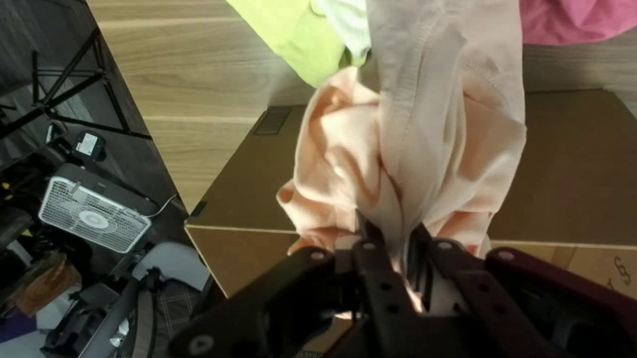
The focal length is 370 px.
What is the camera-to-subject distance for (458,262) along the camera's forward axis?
0.118 meters

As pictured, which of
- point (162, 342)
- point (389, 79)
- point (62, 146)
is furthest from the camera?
point (62, 146)

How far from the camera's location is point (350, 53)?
465mm

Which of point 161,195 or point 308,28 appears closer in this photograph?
point 308,28

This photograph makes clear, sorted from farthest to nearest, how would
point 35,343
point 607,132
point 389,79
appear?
point 35,343, point 607,132, point 389,79

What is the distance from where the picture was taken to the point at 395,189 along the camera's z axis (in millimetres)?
152

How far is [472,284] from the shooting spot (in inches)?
3.88

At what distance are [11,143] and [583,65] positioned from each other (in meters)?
2.961

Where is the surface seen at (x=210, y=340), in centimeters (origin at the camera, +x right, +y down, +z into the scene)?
(-2.5, 3.7, 8.4)

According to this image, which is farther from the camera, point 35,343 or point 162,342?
point 35,343

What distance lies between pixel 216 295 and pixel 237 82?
0.450 m

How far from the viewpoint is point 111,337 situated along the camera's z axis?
1389 mm

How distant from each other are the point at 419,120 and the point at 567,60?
0.411 m

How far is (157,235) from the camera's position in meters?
2.122

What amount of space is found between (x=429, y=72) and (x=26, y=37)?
1.942m

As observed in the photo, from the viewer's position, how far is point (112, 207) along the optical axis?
1.921 m

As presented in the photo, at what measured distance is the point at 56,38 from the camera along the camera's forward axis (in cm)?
148.4

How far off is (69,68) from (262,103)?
103.9cm

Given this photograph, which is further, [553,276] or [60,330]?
[60,330]

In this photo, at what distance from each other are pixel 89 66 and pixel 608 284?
1720mm

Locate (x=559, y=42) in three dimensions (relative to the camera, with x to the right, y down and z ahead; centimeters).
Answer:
(27.9, -16.3, 42.7)

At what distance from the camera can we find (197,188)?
29.66 inches

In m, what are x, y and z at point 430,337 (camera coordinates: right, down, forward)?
(0.025, 0.036, 0.083)
